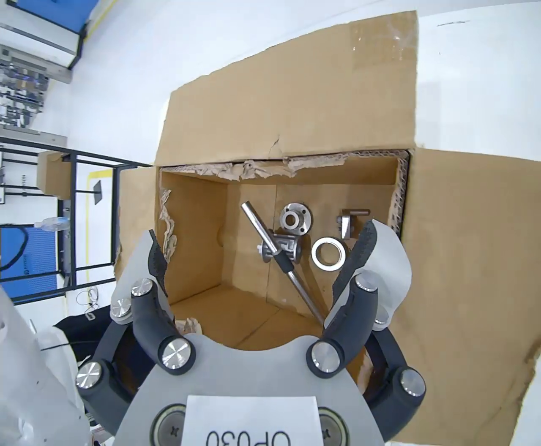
the round flange at (296, 218) depth value (millimeters): 326
the small bracket at (347, 220) depth value (millimeters): 279
the long metal rod at (285, 262) depth value (millimeters): 298
pixel (201, 63) depth value (millimeters): 1455
pixel (429, 306) depth value (millimeters): 129
pixel (344, 337) depth value (millimeters): 63
